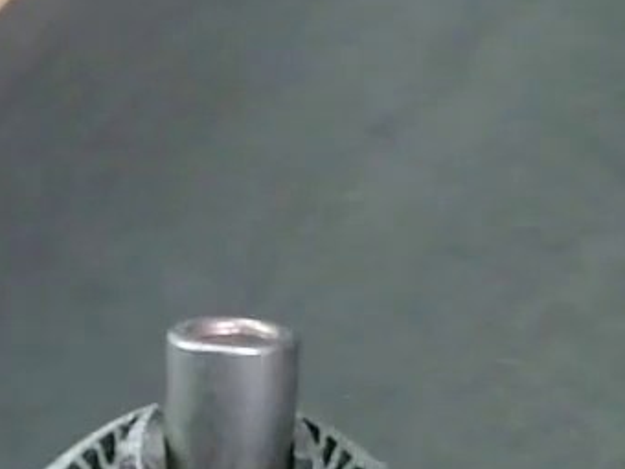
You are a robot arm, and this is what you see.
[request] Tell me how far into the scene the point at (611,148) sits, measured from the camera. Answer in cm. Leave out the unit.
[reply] 28.3
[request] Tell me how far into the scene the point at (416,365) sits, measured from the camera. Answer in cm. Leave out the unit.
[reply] 26.5
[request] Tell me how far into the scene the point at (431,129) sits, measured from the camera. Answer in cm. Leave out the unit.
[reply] 30.3
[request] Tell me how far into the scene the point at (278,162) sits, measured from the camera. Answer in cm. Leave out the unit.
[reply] 31.5
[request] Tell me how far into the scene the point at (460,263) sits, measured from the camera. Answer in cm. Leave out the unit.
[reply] 27.7
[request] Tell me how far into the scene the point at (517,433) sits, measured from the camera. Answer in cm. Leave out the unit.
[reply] 24.8
